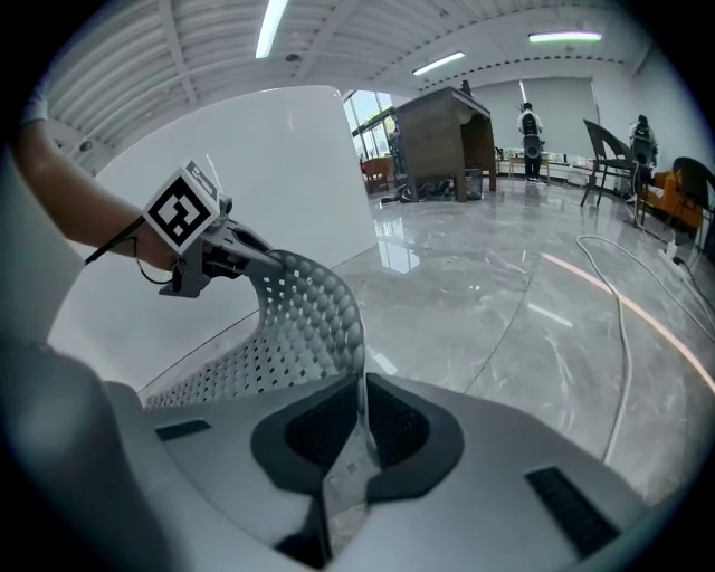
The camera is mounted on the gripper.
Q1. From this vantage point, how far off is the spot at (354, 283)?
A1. 43.3 cm

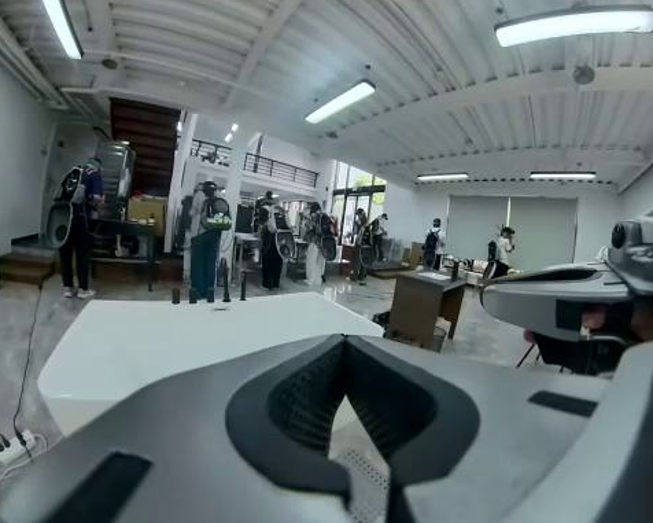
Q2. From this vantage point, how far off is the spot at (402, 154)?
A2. 365.9 cm

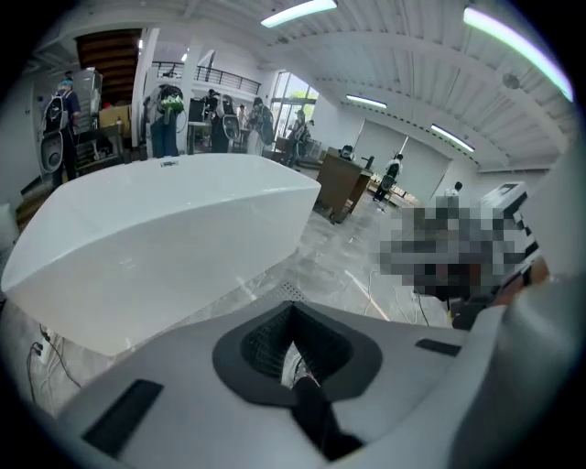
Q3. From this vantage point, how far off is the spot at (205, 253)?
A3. 42.9 cm

